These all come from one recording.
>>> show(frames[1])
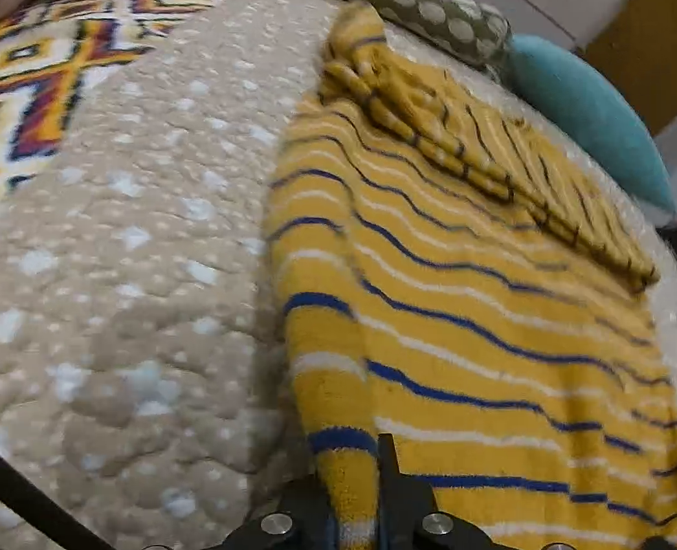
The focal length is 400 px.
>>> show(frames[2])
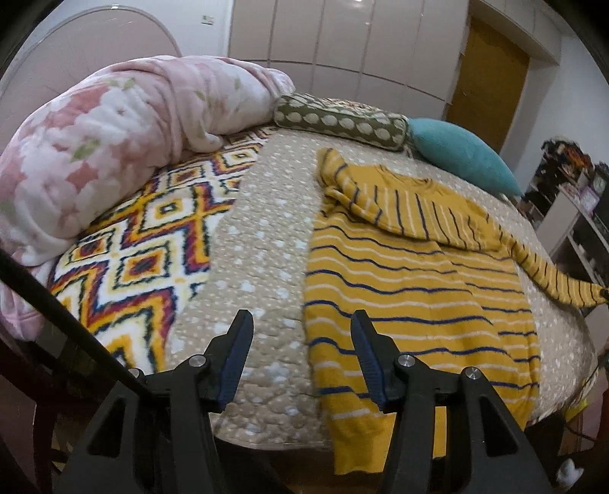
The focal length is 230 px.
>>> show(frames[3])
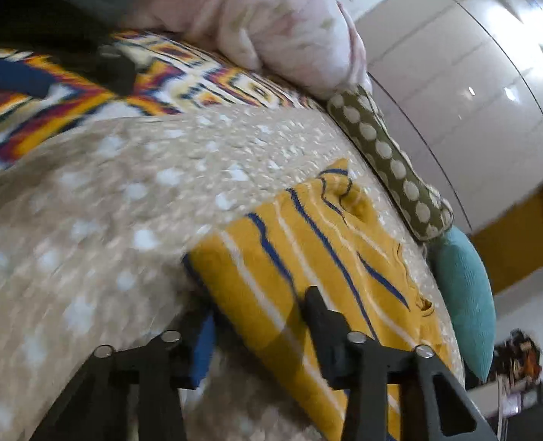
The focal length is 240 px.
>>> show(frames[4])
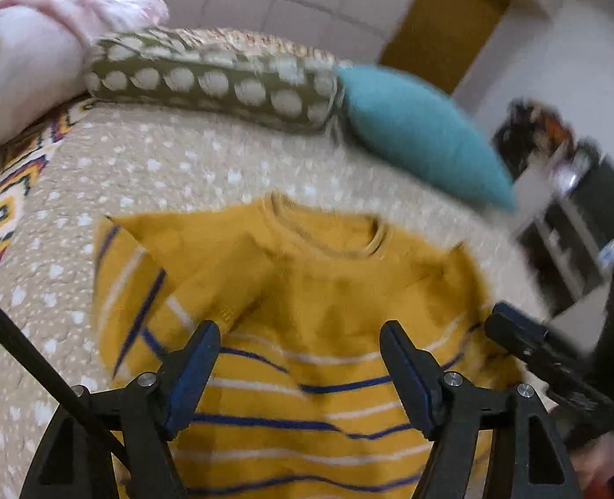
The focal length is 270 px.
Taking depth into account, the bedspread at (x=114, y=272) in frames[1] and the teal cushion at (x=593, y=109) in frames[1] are 27.8 in apart.
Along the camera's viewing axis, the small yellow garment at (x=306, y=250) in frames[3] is 5.1 in out.
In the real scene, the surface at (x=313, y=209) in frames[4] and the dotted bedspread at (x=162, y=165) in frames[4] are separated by 7.1 in, point to point.
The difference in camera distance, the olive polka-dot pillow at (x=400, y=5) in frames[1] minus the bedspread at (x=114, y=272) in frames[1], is 15.5 in.
